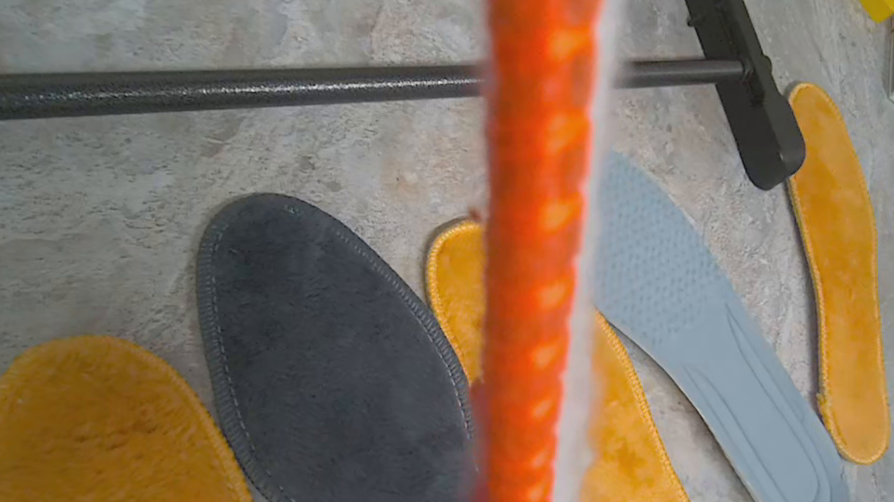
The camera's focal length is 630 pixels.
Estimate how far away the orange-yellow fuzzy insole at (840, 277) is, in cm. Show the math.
Real size ~ 24.4 cm
Opposite edges: (814, 85), (867, 463)
Apparent size = sqrt((867 - 814)**2 + (463 - 85)**2) = 382 px
Depth = focal length * real size / apparent size = 630 * 24.4 / 382 = 40.2 cm
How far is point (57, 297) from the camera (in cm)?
20.1
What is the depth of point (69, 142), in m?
0.21
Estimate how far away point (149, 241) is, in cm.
21.8
